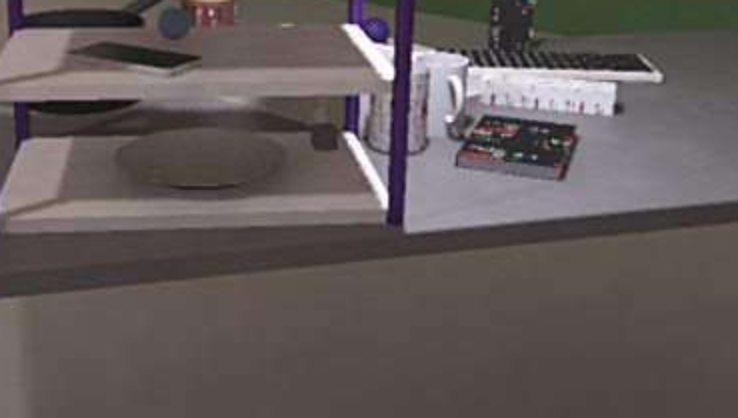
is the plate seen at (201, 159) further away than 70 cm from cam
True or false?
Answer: true
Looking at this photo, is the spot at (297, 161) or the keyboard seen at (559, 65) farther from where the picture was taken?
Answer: The keyboard seen at (559, 65), it's more distant.
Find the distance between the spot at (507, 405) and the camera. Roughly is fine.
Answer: About 195 cm from the camera.
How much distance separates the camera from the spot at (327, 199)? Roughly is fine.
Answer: 112 cm from the camera.
